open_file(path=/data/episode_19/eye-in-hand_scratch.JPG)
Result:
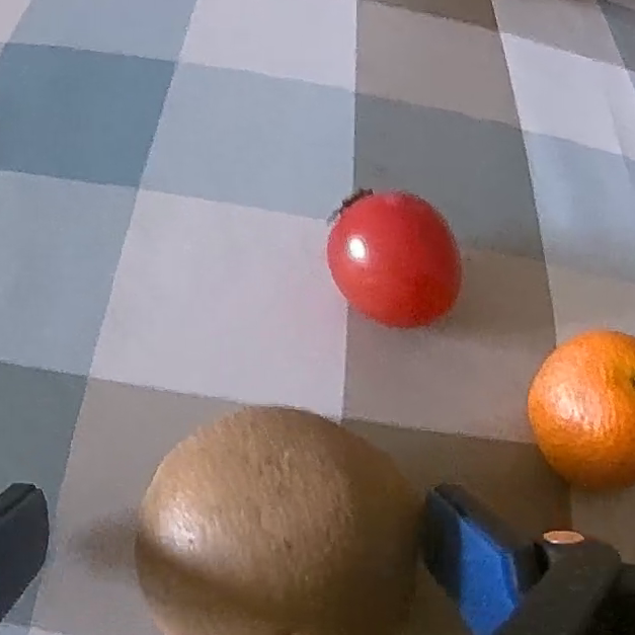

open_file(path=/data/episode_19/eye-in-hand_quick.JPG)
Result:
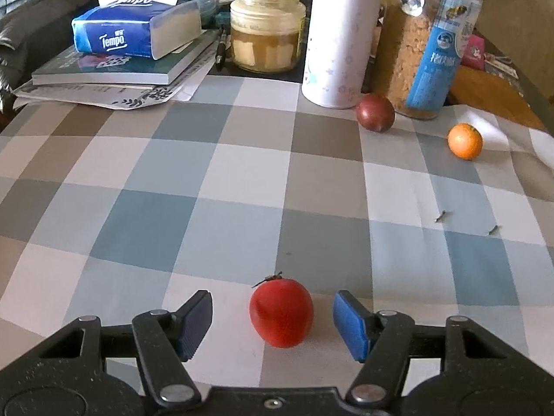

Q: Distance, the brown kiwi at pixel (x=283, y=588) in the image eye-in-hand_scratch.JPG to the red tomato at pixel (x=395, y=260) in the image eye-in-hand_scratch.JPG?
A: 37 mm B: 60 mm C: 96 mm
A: C
